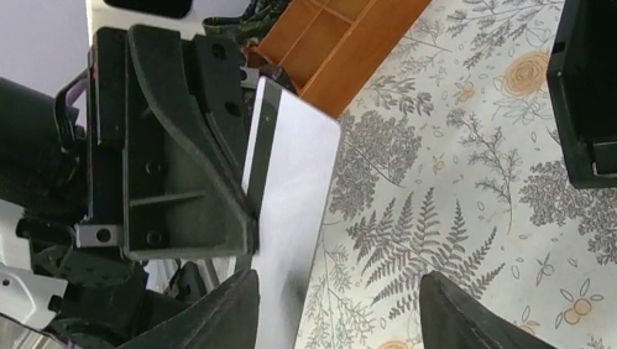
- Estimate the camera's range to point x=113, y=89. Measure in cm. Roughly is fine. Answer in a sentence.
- In this image, the depth of point x=113, y=89 is roughly 24 cm.
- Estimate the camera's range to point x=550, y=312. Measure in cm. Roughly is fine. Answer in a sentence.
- In this image, the depth of point x=550, y=312 is roughly 29 cm.
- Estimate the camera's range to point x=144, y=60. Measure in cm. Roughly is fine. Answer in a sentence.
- In this image, the depth of point x=144, y=60 is roughly 23 cm.
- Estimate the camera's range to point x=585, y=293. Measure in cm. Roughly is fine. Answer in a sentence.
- In this image, the depth of point x=585, y=293 is roughly 28 cm.
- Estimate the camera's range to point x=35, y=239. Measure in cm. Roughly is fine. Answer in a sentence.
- In this image, the depth of point x=35, y=239 is roughly 34 cm.
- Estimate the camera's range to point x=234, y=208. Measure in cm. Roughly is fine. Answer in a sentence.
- In this image, the depth of point x=234, y=208 is roughly 18 cm.
